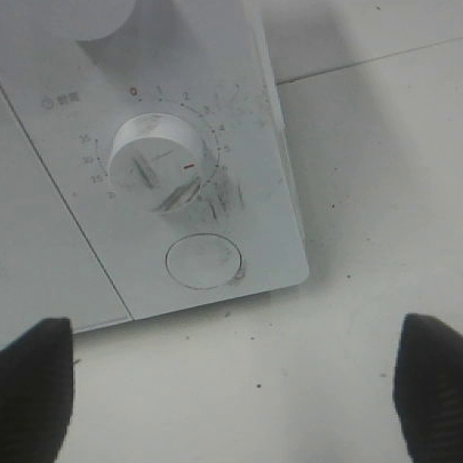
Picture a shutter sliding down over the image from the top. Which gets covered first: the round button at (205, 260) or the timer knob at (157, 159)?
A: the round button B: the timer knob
B: the timer knob
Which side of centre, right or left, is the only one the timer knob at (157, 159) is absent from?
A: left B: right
B: right
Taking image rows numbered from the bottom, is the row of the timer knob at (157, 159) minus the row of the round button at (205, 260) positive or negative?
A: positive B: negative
A: positive
